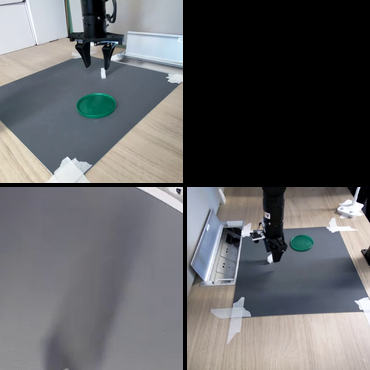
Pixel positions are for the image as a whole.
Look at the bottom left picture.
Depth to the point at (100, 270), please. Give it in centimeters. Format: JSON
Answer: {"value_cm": 11.1}
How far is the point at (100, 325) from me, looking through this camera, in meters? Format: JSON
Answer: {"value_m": 0.109}
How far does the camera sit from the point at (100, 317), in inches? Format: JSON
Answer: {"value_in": 4.3}
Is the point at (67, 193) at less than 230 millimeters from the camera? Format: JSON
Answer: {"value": true}
